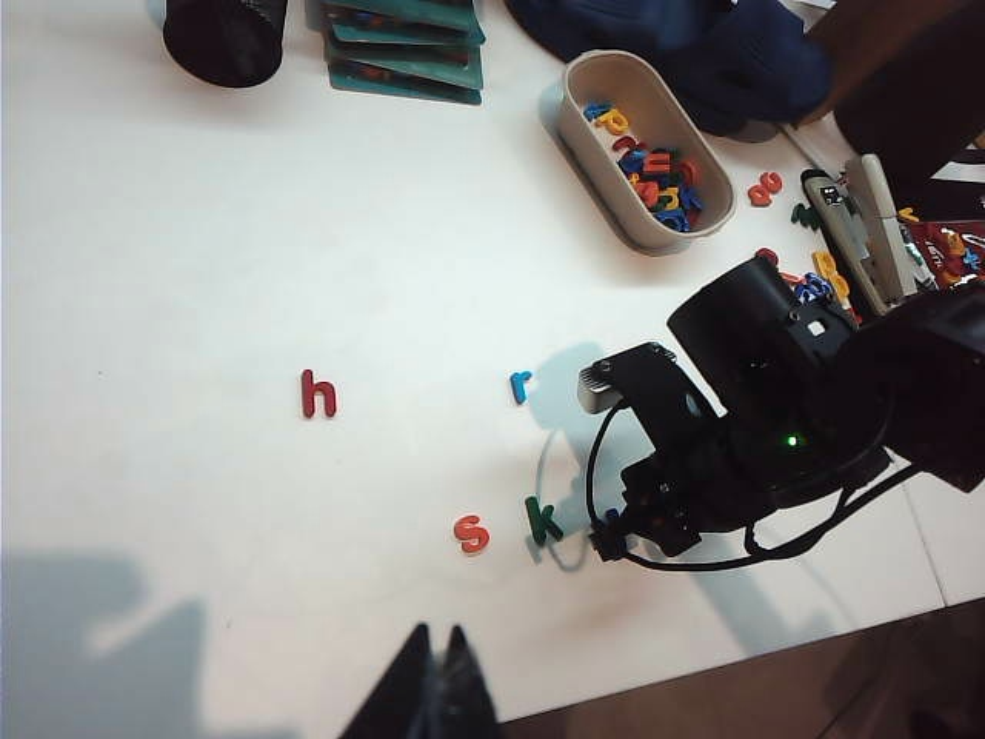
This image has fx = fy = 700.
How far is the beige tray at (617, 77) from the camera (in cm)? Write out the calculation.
Physical span ≈ 18.6 cm
Opposite edges: (578, 57), (698, 236)
Span in pixels = √((698 - 578)² + (236 - 57)²) = 216 px
Depth = focal length × physical span / span in pixels = 700 × 18.6 / 216 = 60.3 cm
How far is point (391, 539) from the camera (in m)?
0.444
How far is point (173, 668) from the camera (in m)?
0.377
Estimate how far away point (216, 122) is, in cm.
50.6
